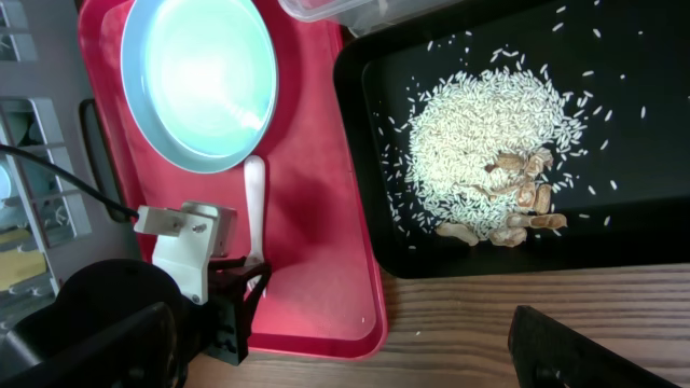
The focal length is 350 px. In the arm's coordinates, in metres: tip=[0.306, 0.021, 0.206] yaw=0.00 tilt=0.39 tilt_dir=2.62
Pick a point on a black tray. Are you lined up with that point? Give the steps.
Black tray: at (643, 160)
Spot straight below the gripper: (429, 178)
Offset right in the picture ≈ 0.141 m
Offset up in the picture ≈ 0.024 m
Picture right, in the arm's axes = (cos(yaw), sin(yaw)) = (cos(0.00), sin(0.00)) = (1.000, 0.000)
Picture up, in the arm's axes = (-sin(yaw), cos(yaw)) = (0.000, 1.000)
Move = offset right × picture right + offset up × picture up = 0.141 × (1.000, 0.000) + 0.024 × (0.000, 1.000) = (0.141, 0.024) m
Goal = tip + move = (0.306, 0.021) + (0.141, 0.024) = (0.447, 0.045) m
Distance to move = √(0.141² + 0.024²) = 0.143 m
Lined up (within 0.02 m)? 0.143 ≥ 0.02, so no
